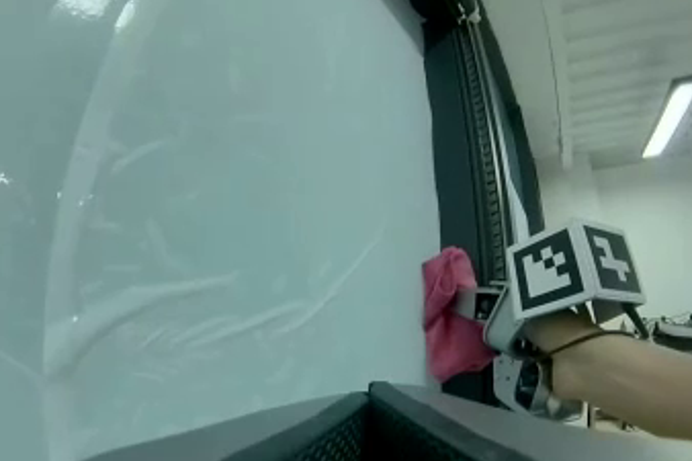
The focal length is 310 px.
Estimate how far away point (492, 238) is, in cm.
38.8
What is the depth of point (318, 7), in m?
0.255
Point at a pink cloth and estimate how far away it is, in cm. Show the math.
Location: (453, 341)
Opposite edges: (437, 257), (463, 370)
Size in the image = √((463 - 437)² + (370 - 257)²) = 116 px
True size ≈ 13.4 cm
Depth = focal length · true size / size in the image = 310 · 13.4 / 116 = 35.8 cm
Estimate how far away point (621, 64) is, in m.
1.718
